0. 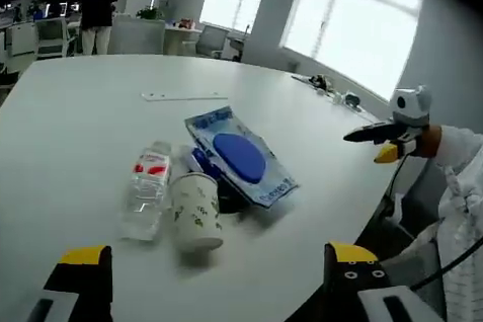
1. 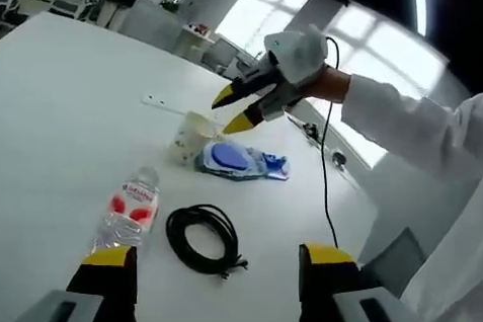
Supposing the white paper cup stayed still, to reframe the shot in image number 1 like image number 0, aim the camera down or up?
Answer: up
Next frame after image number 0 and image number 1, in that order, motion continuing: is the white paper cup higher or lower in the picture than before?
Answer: higher
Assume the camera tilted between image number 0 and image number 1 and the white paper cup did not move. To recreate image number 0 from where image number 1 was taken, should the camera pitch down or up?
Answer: up
